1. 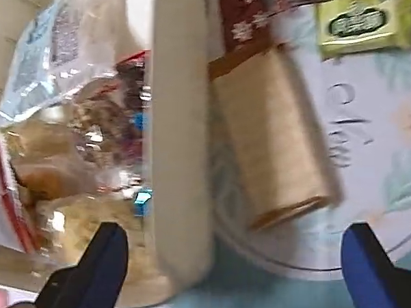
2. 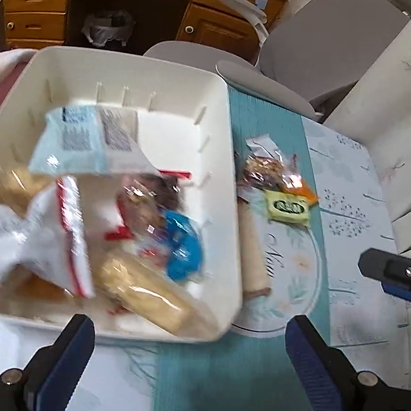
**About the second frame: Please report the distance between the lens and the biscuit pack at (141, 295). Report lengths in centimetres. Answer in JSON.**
{"result_cm": 20.8}

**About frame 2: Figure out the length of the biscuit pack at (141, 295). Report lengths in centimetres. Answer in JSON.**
{"result_cm": 8.8}

